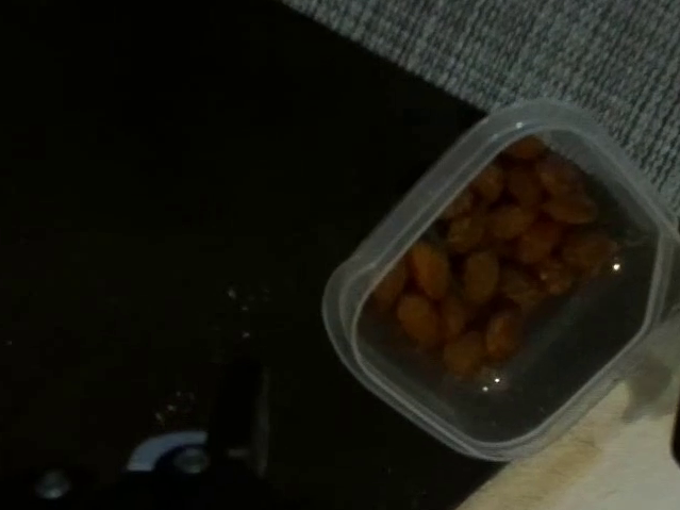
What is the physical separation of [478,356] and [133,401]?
0.108 m

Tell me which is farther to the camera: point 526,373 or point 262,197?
point 526,373

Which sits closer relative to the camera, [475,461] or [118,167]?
[118,167]

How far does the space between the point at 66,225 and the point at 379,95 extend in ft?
0.295

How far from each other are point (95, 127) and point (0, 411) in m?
0.089

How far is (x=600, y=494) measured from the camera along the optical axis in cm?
25.8

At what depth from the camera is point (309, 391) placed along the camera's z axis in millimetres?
244

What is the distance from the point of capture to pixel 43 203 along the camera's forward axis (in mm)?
202

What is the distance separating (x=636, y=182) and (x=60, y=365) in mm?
174

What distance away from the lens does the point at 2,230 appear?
202 millimetres

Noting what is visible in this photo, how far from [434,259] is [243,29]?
8.3 cm

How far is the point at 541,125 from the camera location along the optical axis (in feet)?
0.721

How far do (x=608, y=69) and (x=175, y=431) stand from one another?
0.544 ft

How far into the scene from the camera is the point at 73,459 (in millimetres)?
234

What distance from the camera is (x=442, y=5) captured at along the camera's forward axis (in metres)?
0.207

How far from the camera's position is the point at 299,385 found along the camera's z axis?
242 mm

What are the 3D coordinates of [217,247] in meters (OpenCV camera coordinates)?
(-0.034, -0.002, 0.218)

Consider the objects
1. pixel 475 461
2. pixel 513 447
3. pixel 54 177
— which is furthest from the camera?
pixel 475 461

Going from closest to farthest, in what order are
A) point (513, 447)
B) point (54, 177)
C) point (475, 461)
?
point (54, 177), point (513, 447), point (475, 461)

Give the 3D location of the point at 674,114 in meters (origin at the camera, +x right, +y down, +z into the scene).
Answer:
(0.098, -0.041, 0.234)

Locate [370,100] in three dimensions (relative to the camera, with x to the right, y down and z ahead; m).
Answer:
(0.008, -0.041, 0.213)

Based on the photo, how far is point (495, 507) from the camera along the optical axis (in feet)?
0.893

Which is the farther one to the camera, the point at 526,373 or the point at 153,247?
the point at 526,373
